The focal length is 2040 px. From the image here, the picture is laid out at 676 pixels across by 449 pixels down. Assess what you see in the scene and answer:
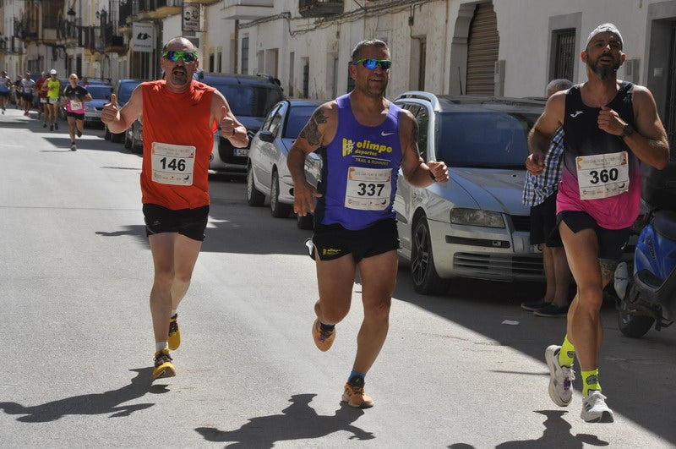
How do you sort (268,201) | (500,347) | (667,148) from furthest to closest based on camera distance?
(268,201)
(500,347)
(667,148)

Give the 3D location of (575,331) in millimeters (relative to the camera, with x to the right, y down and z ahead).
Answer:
(1192, 534, 10246)

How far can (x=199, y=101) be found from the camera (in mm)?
11391

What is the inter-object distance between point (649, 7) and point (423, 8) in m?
16.1

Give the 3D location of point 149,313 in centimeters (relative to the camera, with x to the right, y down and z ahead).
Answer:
(-135, 63, 1463)

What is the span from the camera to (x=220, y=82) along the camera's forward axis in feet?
126

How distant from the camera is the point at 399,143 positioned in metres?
10.5

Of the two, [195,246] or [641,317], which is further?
[641,317]

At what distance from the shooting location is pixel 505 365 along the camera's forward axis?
494 inches

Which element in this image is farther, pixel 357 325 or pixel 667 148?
pixel 357 325

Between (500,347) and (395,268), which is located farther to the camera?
(500,347)

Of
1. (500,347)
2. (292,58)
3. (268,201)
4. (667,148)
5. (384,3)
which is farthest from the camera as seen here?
(292,58)

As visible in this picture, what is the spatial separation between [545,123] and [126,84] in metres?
45.8

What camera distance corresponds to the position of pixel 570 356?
10.6m

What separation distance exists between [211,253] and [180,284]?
9089mm

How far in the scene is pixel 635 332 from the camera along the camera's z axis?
14.6 meters

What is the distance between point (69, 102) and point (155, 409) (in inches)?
1555

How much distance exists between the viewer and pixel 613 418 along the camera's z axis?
392 inches

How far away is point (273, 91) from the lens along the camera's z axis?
129 feet

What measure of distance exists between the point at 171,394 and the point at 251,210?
1834 centimetres

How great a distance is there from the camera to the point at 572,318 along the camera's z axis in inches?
408

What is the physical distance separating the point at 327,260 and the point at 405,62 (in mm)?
34710

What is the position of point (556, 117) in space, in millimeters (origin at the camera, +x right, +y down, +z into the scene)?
(1120, -546, 10486)
